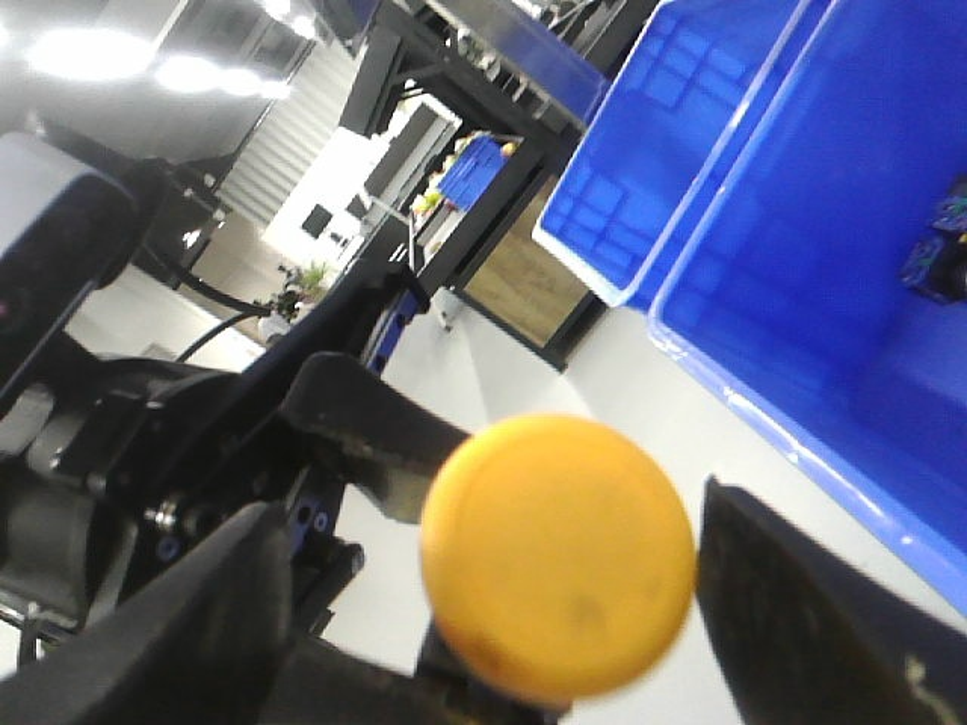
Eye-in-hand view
Query: What is the distance that the fingertips are from the orange-yellow round-topped button? Tell me briefly.
Result: My estimate: 0.9 inches.
